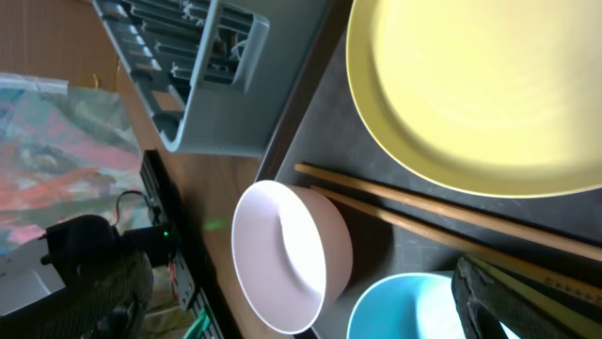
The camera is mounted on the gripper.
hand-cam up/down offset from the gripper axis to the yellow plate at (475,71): Up 5.0 cm
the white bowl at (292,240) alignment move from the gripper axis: Left 0.7 cm, down 11.2 cm
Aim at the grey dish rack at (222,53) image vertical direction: Up
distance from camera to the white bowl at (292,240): 29.1 cm
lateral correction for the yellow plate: Right 9.9 cm
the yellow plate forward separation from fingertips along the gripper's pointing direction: 10.7 cm
